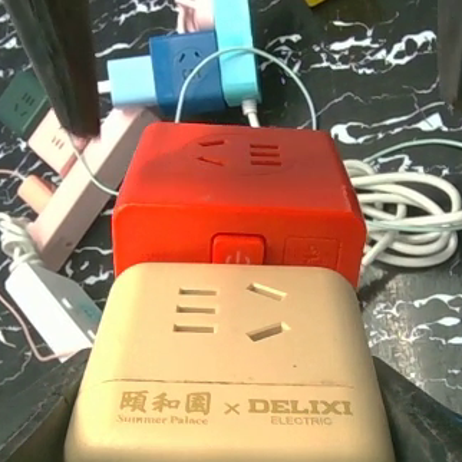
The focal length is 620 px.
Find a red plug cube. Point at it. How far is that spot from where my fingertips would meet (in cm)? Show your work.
Where the fingertips would meet: at (229, 366), depth: about 14.9 cm
Red plug cube: at (240, 201), depth: about 14.1 cm
Ahead = object depth - fingertip depth = 14.1 - 14.9 = -0.8 cm
Right of the fingertips: about 0.2 cm
Down from the fingertips: about -3.8 cm
Straight-line distance = sqrt(ahead^2 + right^2 + down^2) = sqrt((-0.8)^2 + 0.2^2 + (-3.8)^2) = 3.9 cm
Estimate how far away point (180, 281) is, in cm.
13.2
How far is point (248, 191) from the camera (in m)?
0.146
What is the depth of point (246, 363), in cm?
11.3
